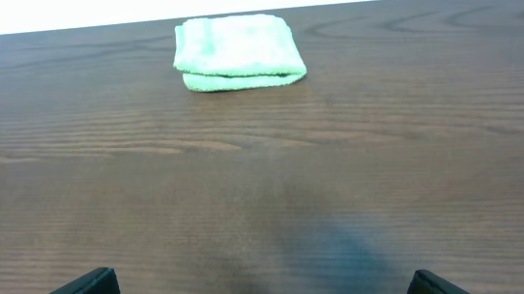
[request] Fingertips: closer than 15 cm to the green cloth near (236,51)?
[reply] No
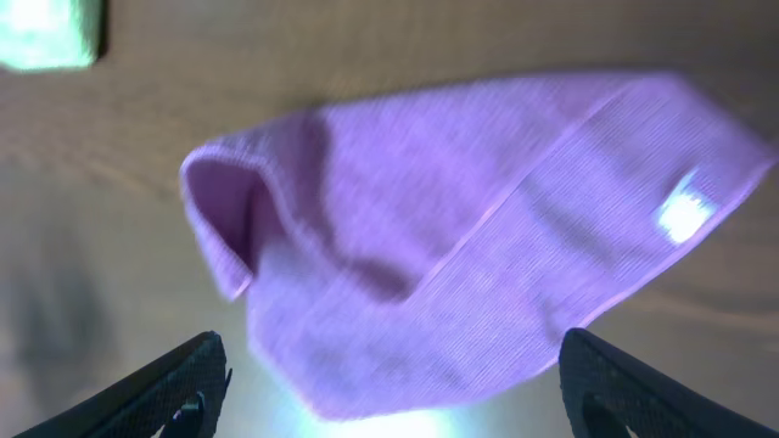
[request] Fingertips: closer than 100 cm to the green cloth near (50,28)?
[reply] Yes
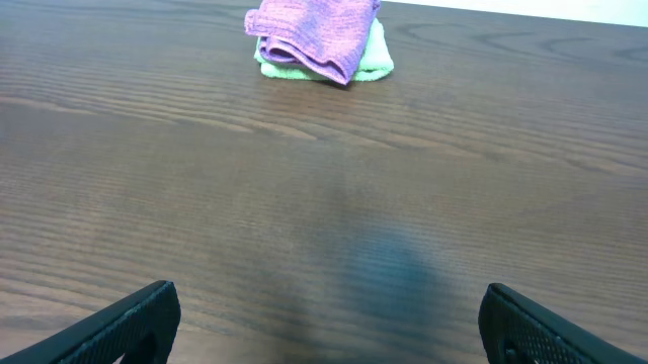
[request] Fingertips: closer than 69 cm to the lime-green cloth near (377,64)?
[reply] Yes
